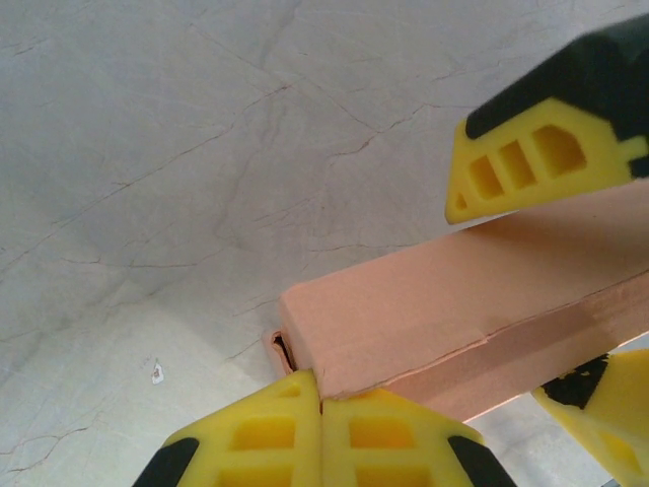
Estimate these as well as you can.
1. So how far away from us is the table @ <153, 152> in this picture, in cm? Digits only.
19.8
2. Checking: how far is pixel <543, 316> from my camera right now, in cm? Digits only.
9.1
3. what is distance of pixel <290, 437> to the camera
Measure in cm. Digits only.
7.1
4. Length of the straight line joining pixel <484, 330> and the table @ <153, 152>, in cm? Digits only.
17.5
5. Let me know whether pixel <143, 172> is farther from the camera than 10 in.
No
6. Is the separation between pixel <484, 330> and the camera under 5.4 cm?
No
